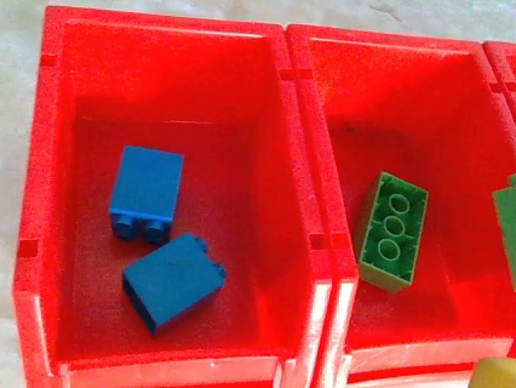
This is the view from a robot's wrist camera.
Q: How far is the blue lego near (144, 195) from where the picture was taken?
A: Roughly 24.1 centimetres.
Q: How much jaw opening does the blue lego near (144, 195) require?
A: Roughly 3.2 centimetres.
Q: 8 centimetres of clearance, enough for the long green brick near (389, 228)?
A: Yes.
Q: What is the length of the blue lego near (144, 195) at its widest or tallest, whichever is longer?
A: Roughly 4.6 centimetres.
Q: Estimate the distance between the camera and the long green brick near (389, 228).
A: Roughly 28.2 centimetres.
